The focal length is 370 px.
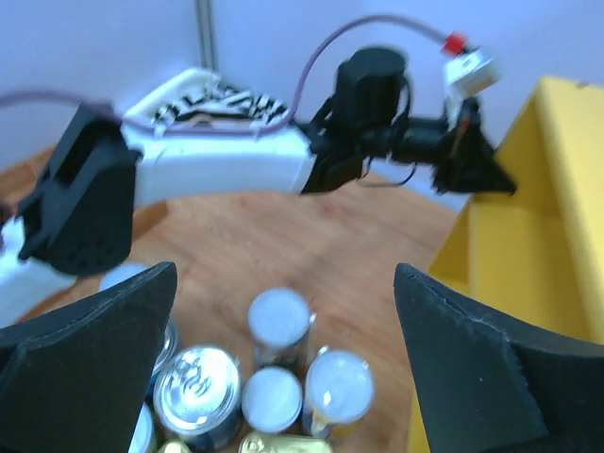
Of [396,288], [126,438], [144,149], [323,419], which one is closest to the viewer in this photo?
[126,438]

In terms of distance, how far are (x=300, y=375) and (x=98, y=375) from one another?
40.9cm

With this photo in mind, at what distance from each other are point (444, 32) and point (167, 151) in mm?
500

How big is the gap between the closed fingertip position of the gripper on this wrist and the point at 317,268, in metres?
0.464

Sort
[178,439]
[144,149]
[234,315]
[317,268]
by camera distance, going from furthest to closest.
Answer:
[317,268] → [234,315] → [178,439] → [144,149]

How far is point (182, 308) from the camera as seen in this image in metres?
0.545

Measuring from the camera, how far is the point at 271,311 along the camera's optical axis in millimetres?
398

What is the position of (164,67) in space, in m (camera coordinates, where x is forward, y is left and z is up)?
(0.820, 0.303, 0.352)

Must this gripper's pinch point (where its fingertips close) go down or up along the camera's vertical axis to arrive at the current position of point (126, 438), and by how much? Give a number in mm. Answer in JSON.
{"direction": "down", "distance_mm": 45}

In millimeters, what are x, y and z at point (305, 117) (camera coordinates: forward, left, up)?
(853, -14, 248)

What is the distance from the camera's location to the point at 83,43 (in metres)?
0.651

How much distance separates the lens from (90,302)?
0.330 feet

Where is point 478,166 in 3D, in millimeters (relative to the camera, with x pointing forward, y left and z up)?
(419, -206, 66)

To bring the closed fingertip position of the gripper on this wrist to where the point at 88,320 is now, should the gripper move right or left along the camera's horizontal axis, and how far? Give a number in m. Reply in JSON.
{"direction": "left", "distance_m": 0.045}

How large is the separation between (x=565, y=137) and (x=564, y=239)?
0.627 feet

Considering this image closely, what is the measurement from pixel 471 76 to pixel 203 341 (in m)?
0.459

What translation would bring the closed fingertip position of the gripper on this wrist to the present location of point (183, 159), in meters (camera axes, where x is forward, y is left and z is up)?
(0.159, 0.091, 0.074)

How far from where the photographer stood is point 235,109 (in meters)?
0.804

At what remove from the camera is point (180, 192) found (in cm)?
32.7

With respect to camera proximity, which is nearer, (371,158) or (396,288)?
(396,288)

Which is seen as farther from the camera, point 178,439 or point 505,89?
point 505,89

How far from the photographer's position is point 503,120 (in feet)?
1.977

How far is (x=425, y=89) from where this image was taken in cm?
65.0

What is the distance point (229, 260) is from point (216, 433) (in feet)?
0.929

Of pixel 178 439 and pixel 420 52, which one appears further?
pixel 420 52

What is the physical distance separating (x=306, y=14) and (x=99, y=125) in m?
0.541

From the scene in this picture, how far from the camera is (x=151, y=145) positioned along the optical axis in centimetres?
29.8
